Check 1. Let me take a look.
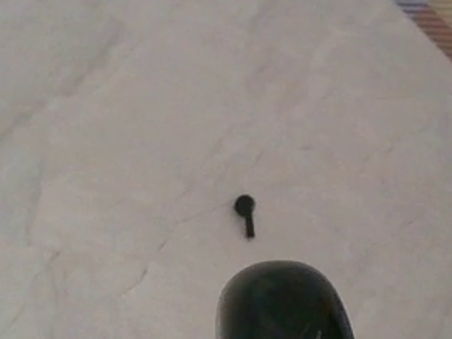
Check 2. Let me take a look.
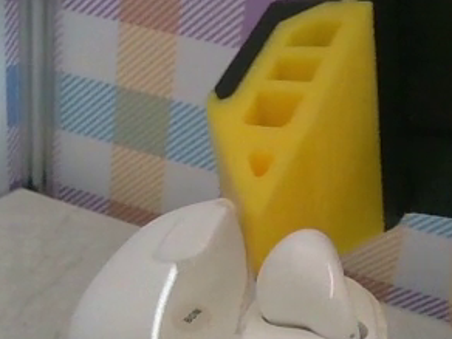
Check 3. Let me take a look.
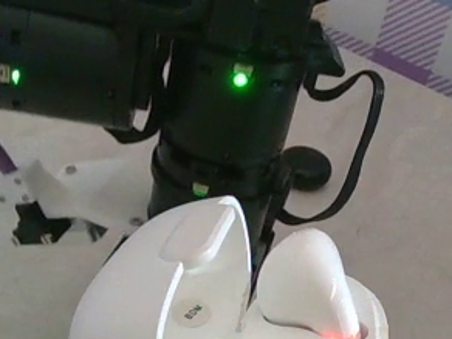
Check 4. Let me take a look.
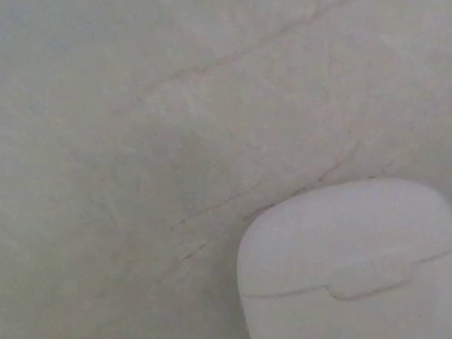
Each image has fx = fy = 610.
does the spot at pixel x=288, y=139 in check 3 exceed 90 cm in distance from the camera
no
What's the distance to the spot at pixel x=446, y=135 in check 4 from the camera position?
Its depth is about 13.1 cm.
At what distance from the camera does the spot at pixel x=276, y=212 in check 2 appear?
10.0 cm or so.
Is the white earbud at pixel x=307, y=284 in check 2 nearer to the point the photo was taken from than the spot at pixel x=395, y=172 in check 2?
yes
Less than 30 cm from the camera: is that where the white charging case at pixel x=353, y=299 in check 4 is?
yes
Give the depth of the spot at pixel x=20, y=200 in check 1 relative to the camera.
I'd say 38.7 cm.
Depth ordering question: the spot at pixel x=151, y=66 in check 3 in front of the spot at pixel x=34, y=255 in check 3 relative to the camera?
yes
